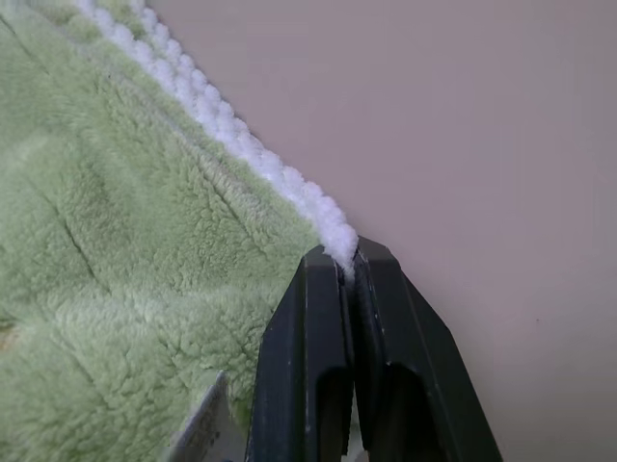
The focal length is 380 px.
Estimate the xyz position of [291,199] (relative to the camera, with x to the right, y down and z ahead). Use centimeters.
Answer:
(-0.3, -0.8, 10.0)

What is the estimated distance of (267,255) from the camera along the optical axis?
94 mm

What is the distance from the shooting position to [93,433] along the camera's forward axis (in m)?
0.067

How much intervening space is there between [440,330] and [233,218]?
55mm

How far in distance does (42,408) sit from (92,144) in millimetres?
60

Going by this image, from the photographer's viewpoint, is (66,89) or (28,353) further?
(66,89)

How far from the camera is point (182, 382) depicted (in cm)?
7.4

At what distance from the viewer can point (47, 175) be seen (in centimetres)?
8.8

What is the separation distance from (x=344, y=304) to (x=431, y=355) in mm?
18

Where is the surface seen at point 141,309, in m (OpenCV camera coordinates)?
(-0.034, 0.017, 0.080)

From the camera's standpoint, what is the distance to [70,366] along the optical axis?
2.86 inches

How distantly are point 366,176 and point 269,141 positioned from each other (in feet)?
0.113

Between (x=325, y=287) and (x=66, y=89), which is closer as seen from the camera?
(x=325, y=287)

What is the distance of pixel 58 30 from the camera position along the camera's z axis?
4.23 inches

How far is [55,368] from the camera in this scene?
0.072 meters

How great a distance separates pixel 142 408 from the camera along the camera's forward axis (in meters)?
0.070

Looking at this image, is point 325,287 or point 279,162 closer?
point 325,287

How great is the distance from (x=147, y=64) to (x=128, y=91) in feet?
0.041

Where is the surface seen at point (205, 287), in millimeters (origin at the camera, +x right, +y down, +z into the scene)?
(-22, 13, 87)

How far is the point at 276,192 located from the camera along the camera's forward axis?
0.331ft
